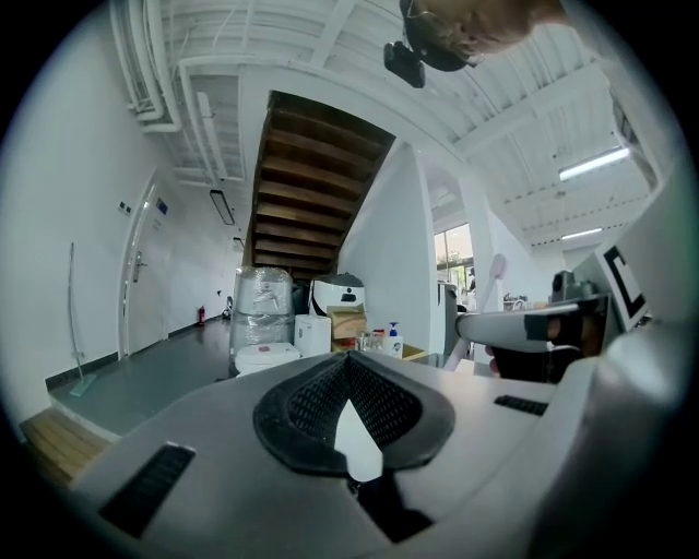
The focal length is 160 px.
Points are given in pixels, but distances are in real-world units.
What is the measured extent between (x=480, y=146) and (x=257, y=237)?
285.5 cm

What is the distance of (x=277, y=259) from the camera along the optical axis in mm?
2291

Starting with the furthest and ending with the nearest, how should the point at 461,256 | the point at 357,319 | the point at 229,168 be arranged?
the point at 461,256, the point at 229,168, the point at 357,319

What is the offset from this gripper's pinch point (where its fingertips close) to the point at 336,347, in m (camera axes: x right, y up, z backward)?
(-0.102, -0.494, -1.070)

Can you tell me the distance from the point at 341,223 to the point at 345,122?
3.857 ft

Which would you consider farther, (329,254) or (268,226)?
(329,254)

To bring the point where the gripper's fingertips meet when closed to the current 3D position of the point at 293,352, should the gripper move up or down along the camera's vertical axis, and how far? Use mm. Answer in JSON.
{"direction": "down", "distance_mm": 457}

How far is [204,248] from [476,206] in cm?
431.4

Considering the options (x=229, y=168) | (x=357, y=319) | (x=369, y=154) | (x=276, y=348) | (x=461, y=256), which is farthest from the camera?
(x=461, y=256)

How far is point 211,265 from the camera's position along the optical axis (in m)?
2.916

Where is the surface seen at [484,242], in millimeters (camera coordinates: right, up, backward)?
(1399, 339, -1407)

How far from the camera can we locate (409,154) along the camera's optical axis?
136.1 centimetres

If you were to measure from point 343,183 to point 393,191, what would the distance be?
0.555 m

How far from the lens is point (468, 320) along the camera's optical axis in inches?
4.62

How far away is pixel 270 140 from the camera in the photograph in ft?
3.763

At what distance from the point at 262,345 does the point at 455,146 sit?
2.689m

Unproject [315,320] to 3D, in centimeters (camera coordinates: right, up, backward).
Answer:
(-23.9, -31.4, -110.9)

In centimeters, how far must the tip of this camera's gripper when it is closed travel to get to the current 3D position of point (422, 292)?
118.1

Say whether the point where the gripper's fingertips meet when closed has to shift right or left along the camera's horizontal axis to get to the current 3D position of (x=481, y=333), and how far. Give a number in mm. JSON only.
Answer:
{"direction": "right", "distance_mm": 96}

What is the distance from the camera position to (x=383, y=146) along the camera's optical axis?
1413mm

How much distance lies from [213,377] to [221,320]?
11.054 ft

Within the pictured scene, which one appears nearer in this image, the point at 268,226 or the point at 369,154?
the point at 369,154

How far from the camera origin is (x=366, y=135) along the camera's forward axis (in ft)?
4.361

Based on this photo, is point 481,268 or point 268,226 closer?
point 481,268

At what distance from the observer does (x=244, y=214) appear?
3.032 m

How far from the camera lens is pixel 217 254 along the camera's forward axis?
317.2cm

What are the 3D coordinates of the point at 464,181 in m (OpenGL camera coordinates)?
(1.403, 1.144, -1.597)
